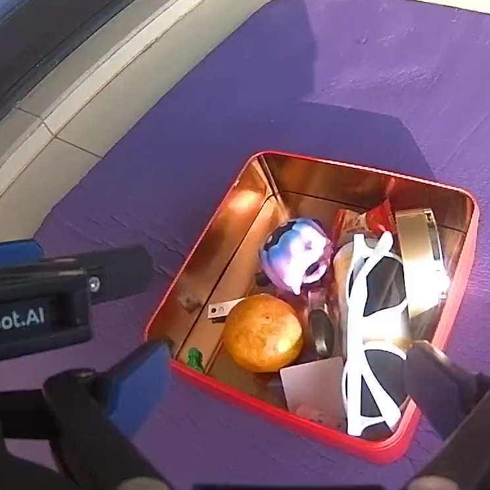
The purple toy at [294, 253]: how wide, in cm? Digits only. 5.0
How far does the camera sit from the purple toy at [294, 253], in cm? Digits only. 34.3
